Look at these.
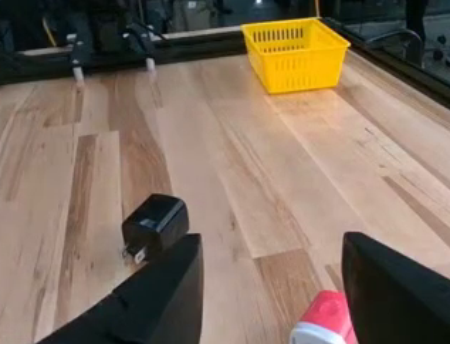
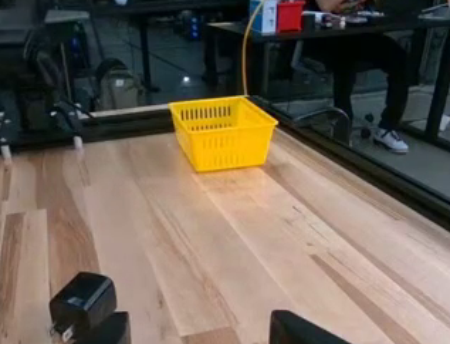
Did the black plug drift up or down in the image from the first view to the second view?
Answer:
Down
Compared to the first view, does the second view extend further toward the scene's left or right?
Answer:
Right
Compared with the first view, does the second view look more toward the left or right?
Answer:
Right
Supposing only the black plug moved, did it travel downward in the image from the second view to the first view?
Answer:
No
